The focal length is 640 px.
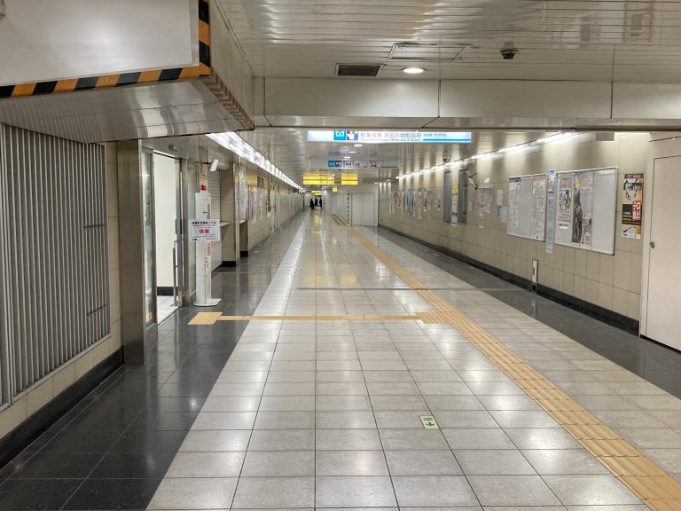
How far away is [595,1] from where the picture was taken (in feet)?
12.2

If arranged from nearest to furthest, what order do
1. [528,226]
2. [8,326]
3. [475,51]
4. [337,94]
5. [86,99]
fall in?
[86,99]
[8,326]
[475,51]
[337,94]
[528,226]

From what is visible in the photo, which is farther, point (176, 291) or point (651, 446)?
point (176, 291)

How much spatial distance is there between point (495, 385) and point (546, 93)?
9.15 feet

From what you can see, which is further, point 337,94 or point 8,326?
point 337,94

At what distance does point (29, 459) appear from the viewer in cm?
403

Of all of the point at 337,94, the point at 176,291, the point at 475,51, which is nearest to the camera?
the point at 475,51

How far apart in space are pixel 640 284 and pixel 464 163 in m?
9.07

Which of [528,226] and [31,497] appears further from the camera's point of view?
[528,226]

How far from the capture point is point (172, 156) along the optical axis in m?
8.80

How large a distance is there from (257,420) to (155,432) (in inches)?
28.7

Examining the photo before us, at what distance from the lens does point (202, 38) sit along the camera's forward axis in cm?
311

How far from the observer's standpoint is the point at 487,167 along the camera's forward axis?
47.4 ft

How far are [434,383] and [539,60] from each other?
9.47 feet

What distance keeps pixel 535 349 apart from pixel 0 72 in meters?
5.79

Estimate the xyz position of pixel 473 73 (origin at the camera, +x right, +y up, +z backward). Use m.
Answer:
(1.19, 1.63, -5.82)

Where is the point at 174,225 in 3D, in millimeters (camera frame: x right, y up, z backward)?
(-2636, 467, -10223)

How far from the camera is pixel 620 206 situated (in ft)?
27.7

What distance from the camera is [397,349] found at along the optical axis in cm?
704

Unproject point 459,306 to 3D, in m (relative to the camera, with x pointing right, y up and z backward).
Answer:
(1.82, -0.78, -9.78)

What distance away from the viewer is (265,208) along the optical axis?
2499 cm

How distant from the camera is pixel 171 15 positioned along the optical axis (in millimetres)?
3133

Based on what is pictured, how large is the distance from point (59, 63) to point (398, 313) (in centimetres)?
673
